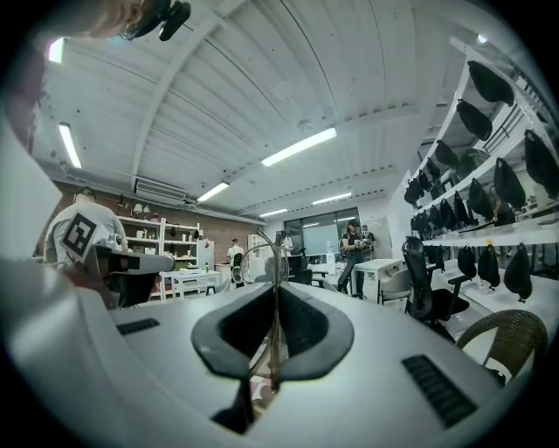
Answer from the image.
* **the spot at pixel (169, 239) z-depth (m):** 2.72
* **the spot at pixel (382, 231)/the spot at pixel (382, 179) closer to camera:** spot at pixel (382, 179)
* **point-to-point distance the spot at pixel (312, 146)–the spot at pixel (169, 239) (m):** 3.85
